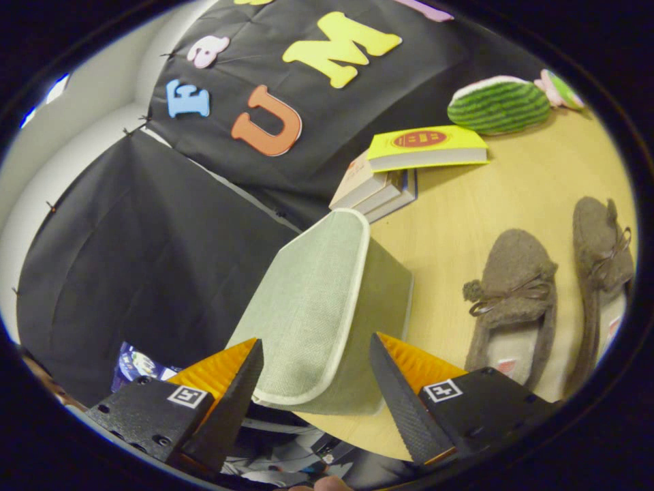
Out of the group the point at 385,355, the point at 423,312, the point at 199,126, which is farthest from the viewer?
the point at 199,126

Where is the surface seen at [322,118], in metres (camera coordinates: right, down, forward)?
(-0.008, -0.516, 0.677)

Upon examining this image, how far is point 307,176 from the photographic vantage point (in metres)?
0.912

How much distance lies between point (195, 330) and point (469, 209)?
1.156m

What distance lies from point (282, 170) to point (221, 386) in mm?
985

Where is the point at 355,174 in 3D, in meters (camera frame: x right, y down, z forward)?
(0.078, -0.222, 0.577)

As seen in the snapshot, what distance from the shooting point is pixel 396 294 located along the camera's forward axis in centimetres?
28.3

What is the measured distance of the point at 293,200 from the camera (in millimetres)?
1065

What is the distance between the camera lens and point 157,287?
82.7 centimetres

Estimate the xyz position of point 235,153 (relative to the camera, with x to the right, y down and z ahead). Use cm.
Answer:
(-43.3, -51.8, 93.1)

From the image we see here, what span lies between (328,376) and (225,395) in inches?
4.14

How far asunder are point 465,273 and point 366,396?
0.703ft

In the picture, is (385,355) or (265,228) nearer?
(385,355)

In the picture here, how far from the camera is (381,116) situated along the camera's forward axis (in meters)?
0.596

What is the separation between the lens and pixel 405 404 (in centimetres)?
6.6

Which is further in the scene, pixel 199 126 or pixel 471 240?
pixel 199 126

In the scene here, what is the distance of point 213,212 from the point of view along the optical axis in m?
1.006

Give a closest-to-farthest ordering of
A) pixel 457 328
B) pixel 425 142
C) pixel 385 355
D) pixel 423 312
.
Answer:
pixel 385 355 < pixel 457 328 < pixel 423 312 < pixel 425 142

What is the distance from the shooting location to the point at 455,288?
0.836 feet

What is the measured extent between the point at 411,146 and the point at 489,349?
1.419ft

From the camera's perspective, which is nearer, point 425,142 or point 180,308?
point 425,142

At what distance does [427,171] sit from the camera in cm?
49.0

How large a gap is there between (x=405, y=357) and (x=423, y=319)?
19.1cm
